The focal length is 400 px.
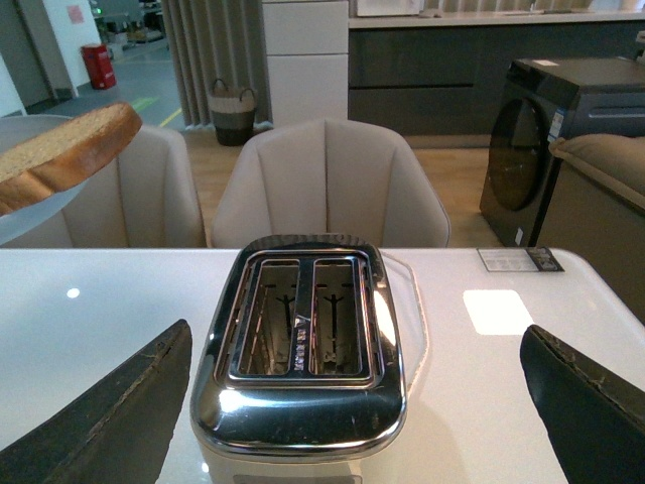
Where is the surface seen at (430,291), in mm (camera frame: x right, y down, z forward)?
(178, 75, 660)

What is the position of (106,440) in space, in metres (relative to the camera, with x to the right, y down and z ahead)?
(-0.036, 0.032, 0.067)

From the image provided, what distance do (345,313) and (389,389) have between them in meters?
0.170

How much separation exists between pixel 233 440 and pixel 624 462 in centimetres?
22.8

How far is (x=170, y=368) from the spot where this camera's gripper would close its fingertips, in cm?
4.3

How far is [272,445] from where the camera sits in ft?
0.813

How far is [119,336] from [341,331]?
349 mm

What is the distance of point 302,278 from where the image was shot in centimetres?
38.4

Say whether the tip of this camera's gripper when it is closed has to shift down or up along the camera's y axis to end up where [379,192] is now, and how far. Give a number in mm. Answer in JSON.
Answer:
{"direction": "up", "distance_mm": 145}

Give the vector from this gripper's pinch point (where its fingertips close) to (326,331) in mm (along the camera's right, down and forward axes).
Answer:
(-4, 74, 358)

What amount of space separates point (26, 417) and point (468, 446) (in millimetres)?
516

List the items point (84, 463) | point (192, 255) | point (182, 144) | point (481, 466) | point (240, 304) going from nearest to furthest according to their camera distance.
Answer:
point (84, 463) < point (240, 304) < point (481, 466) < point (192, 255) < point (182, 144)

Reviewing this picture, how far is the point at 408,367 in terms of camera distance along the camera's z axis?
526mm

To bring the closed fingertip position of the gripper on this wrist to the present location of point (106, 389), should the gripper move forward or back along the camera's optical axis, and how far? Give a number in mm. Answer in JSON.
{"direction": "back", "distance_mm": 27}

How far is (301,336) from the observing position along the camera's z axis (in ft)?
1.043

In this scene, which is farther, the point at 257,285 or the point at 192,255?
the point at 192,255

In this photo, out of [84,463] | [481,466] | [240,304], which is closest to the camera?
[84,463]

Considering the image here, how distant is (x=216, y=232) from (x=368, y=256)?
49.1cm

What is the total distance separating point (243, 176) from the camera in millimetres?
851

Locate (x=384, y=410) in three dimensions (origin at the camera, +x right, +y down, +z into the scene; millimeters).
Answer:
(41, 109, 265)

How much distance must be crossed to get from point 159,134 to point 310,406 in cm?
82.0

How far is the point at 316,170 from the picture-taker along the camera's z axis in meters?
0.918

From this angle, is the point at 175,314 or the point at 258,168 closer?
the point at 175,314

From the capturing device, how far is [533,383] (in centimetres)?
9.4

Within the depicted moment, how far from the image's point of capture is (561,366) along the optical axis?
8.4cm

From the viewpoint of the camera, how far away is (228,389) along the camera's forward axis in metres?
0.281

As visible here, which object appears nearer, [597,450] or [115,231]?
[597,450]
